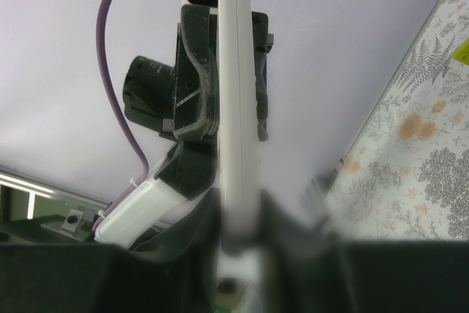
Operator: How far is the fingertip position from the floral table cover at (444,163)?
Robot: About 0.34 m.
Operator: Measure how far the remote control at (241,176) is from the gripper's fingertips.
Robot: 0.04 m from the fingertips.
